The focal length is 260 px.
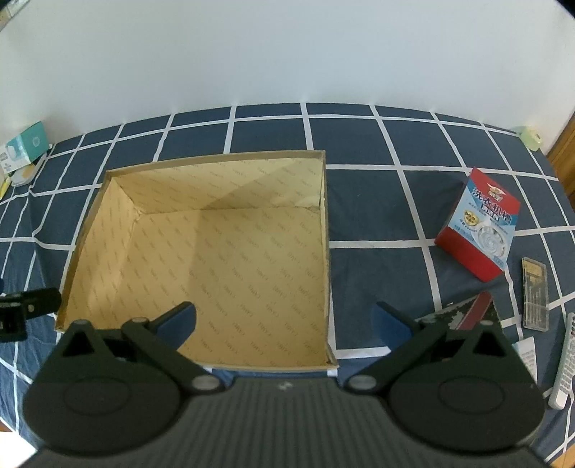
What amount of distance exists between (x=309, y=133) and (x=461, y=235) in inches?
12.66

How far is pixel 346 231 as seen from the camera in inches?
14.42

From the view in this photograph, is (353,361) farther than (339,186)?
No

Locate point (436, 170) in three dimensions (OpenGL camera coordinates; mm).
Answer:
(275, 126, -411)

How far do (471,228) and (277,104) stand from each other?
1.466ft

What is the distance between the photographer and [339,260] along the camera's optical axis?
1.139 feet

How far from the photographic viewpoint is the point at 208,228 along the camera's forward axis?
1.214ft

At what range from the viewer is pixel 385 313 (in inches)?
4.37

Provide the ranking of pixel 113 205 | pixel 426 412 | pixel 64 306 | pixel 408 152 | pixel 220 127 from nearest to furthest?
pixel 426 412, pixel 64 306, pixel 113 205, pixel 408 152, pixel 220 127

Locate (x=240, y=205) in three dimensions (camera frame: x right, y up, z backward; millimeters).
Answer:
(-66, 51, -382)

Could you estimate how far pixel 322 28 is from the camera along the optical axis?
367 millimetres

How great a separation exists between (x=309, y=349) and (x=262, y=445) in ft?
0.893

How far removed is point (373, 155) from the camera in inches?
17.02

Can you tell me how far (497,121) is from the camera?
0.470m

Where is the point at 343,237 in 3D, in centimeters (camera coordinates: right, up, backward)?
(8.0, 0.4, -36.3)

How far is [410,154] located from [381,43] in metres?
0.231

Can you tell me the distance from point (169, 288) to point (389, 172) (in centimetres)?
38.8

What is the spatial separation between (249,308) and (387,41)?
1.726ft

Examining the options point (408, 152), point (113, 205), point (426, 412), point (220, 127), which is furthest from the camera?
point (220, 127)

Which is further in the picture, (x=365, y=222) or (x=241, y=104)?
(x=241, y=104)

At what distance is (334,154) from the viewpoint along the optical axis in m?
0.436

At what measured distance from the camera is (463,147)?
0.440 metres

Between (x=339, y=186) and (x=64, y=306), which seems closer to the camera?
(x=64, y=306)
